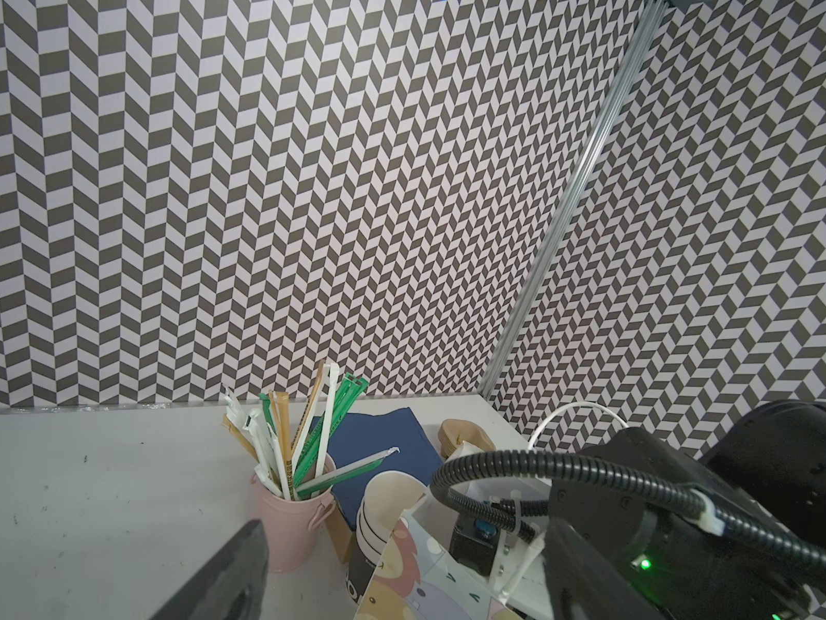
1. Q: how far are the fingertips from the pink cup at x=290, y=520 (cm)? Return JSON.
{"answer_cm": 35.5}
